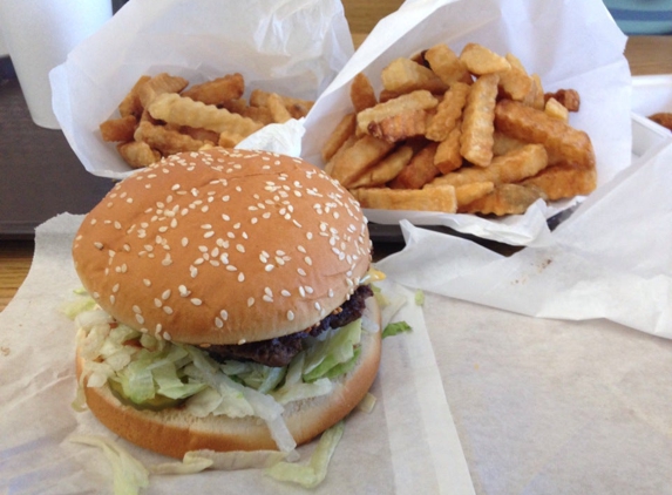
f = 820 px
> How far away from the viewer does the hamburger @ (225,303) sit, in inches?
around 12 inches
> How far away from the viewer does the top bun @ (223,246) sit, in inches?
around 12 inches
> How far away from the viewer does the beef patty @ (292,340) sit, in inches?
around 12 inches
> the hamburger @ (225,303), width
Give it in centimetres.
around 12 centimetres
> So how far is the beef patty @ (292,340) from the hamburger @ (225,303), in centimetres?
around 3 centimetres
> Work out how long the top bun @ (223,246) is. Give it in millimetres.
around 113 millimetres
